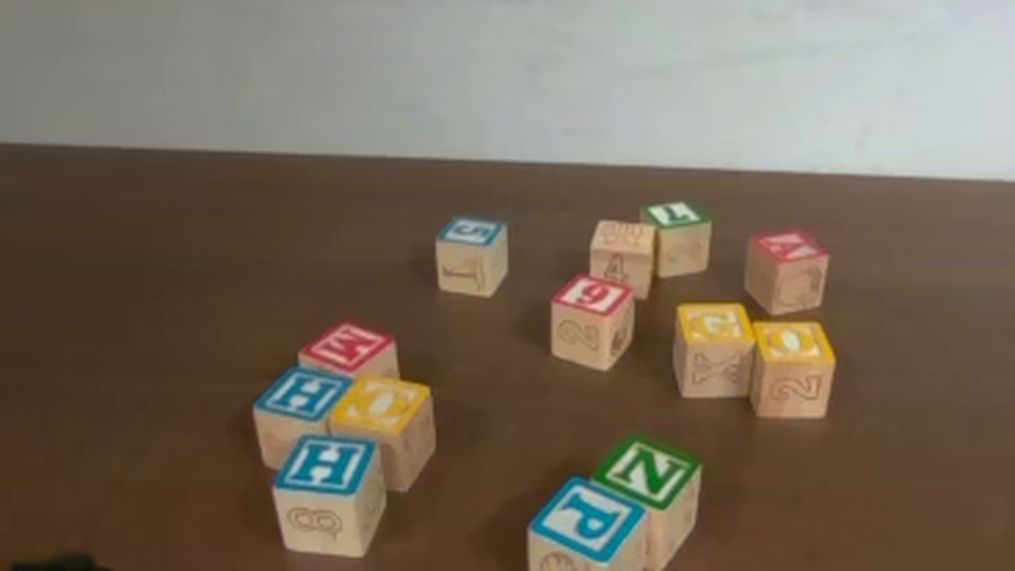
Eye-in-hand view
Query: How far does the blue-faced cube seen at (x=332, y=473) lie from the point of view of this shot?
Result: ~31.1 centimetres
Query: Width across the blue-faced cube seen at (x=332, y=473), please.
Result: ~3.8 centimetres
